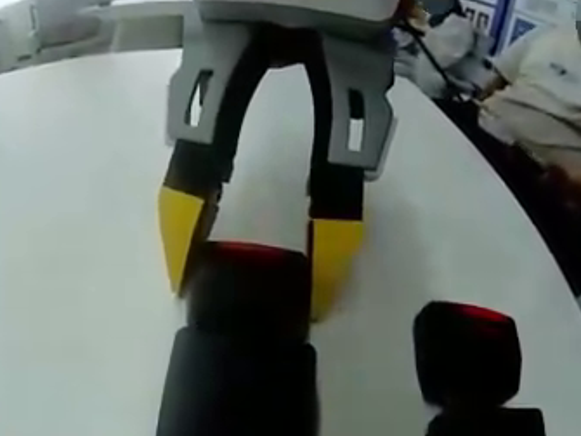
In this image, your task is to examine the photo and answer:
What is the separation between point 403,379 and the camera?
155 millimetres

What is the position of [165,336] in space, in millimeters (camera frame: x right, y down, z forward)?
(-55, 51, 149)

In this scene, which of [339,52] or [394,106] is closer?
[339,52]

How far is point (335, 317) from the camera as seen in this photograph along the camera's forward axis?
0.578 ft

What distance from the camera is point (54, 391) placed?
0.380 feet

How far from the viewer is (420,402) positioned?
5.79 inches

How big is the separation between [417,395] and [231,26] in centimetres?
18.6

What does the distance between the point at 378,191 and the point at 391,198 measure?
1.1 cm

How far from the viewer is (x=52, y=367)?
4.89 inches

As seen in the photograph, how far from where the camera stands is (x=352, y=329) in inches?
6.79

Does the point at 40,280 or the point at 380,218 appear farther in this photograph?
the point at 380,218

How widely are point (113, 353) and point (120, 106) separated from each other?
293 mm

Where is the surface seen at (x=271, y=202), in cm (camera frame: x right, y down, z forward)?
(-1.2, -1.0, 24.1)

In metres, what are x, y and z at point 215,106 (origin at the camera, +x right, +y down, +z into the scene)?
(-0.031, -0.051, 0.160)

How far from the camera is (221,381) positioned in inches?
4.19

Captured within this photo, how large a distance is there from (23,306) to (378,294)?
0.187 m

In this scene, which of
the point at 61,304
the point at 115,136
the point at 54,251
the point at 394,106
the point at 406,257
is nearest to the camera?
the point at 61,304

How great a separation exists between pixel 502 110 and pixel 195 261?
97.3 cm

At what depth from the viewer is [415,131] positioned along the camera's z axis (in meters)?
0.409

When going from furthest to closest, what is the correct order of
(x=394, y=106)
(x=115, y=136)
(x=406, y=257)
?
1. (x=394, y=106)
2. (x=115, y=136)
3. (x=406, y=257)

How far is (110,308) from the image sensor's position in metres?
0.155

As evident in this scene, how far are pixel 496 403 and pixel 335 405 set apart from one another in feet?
0.249

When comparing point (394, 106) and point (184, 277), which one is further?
point (394, 106)
